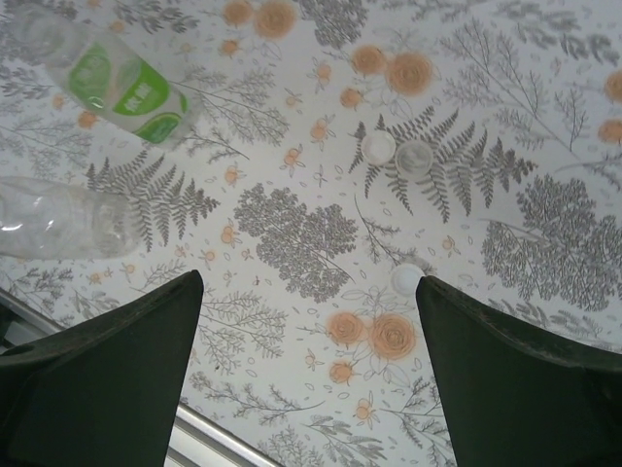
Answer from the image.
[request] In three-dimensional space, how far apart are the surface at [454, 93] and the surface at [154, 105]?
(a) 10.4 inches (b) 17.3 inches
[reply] a
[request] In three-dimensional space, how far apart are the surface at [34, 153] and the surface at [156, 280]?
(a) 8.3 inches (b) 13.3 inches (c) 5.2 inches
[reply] a
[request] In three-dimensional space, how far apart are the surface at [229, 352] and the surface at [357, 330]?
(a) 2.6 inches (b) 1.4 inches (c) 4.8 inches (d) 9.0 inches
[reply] c
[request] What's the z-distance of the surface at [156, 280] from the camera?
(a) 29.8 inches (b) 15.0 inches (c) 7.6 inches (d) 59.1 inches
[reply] b
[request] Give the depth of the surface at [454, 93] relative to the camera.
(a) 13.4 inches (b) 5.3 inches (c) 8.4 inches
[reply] a
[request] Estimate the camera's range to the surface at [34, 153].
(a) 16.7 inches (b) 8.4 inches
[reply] a
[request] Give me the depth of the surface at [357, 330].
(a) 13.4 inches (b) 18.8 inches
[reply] a
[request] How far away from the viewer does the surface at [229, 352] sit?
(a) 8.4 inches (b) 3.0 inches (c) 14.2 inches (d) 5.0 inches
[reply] c
